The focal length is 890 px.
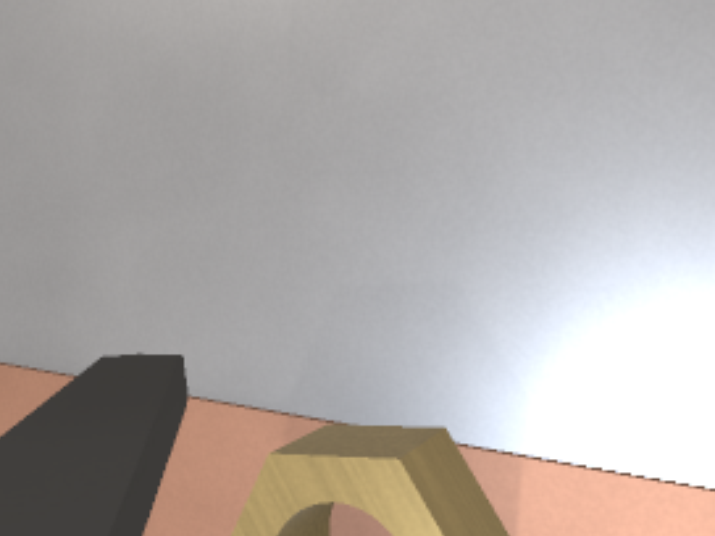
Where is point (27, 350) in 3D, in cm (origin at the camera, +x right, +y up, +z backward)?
(-5.7, -1.4, -16.1)

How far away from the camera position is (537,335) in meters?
0.121

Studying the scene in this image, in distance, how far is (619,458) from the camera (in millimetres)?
118

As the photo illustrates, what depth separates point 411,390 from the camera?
0.130 meters

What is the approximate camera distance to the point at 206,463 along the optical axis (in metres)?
0.145

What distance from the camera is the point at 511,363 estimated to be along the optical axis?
123mm

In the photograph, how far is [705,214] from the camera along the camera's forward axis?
0.111 meters

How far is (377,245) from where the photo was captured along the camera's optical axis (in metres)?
0.131

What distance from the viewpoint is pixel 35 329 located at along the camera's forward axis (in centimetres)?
16.0

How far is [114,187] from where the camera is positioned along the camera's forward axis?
15.1 centimetres

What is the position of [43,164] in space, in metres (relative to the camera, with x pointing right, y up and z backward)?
(-0.053, 0.018, -0.157)

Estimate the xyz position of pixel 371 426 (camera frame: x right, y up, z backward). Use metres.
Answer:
(0.002, -0.023, -0.130)
